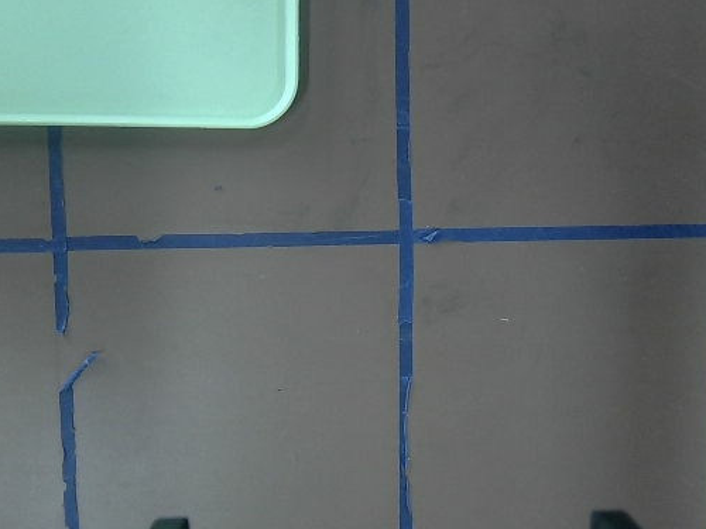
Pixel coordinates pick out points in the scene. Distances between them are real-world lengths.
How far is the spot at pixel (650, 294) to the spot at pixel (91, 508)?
43.8 cm
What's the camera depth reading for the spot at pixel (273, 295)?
46.9 cm
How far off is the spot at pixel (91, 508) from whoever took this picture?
46.3 cm
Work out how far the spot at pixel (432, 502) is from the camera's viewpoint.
48.2 cm
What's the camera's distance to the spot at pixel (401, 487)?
48.0 cm
